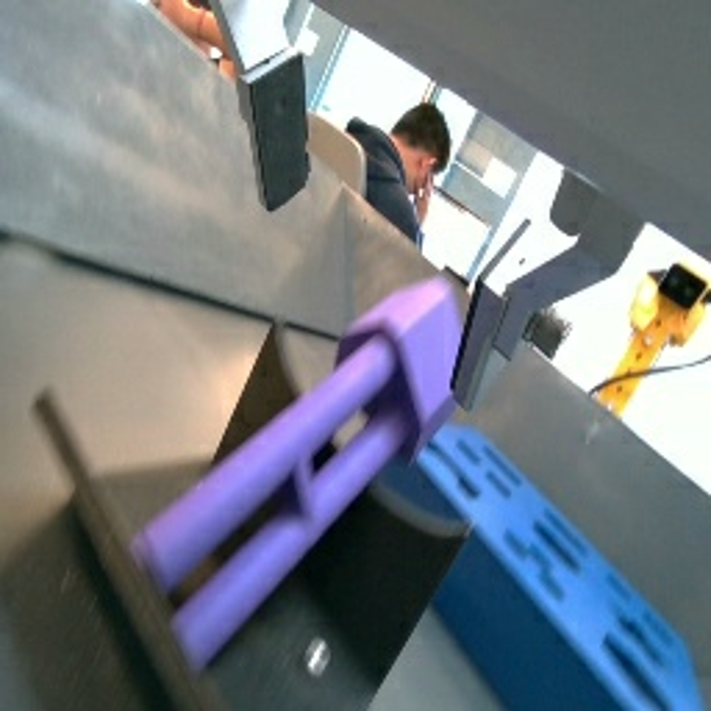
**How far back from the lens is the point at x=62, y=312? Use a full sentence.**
The distance between the lens and the point at x=62, y=312 is 25.5 cm.

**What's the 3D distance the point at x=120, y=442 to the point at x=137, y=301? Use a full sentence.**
The distance separating the point at x=120, y=442 and the point at x=137, y=301 is roughly 14.3 cm.

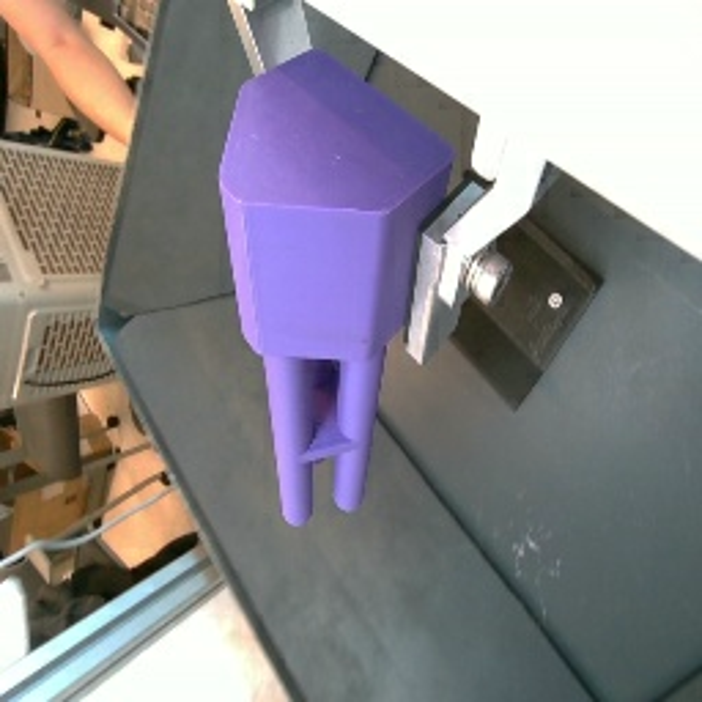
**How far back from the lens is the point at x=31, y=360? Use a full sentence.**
The distance between the lens and the point at x=31, y=360 is 108.5 cm.

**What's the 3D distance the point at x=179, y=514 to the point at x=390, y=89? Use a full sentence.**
The distance separating the point at x=179, y=514 and the point at x=390, y=89 is roughly 207.4 cm.

